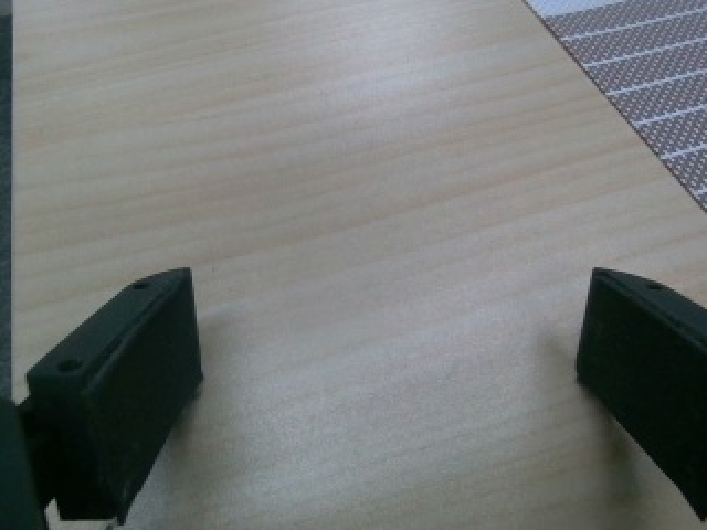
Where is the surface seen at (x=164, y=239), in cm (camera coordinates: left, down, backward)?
(4.6, -0.6, -11.6)

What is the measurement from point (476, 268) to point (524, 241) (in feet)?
0.049

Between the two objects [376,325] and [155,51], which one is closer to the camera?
[376,325]

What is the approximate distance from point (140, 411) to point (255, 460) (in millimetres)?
32

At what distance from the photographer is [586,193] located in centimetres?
12.5

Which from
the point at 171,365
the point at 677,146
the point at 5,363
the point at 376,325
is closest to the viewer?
the point at 171,365

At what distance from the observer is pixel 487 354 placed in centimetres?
10.4

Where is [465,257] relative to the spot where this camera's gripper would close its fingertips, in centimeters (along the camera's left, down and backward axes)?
(-2.0, -0.9, -0.2)

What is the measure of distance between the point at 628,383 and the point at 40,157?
5.82 inches

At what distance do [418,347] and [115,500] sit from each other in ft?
0.208

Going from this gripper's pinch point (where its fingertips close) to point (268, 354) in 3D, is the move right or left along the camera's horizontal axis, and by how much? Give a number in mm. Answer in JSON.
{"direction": "left", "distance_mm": 25}

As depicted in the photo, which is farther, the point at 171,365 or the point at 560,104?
the point at 560,104

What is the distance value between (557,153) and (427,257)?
0.050m

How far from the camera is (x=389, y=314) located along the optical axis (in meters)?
0.108

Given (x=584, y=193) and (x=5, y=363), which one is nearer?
(x=584, y=193)

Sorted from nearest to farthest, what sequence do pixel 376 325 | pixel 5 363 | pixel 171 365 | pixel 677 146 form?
pixel 171 365
pixel 376 325
pixel 677 146
pixel 5 363

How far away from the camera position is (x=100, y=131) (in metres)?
0.133

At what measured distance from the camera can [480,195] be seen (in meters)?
0.124

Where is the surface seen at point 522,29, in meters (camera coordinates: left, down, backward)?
(-0.055, -0.077, -0.157)

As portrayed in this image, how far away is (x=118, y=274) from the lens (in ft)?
0.365

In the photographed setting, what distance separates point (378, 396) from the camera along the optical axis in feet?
0.325

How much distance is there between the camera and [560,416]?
0.321ft

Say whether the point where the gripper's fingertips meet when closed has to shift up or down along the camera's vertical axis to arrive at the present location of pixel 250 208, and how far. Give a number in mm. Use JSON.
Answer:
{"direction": "up", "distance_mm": 22}

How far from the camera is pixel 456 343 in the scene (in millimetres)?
105

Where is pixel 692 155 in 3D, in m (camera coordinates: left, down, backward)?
(-0.092, -0.030, -0.132)

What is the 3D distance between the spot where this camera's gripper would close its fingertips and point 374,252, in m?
0.011
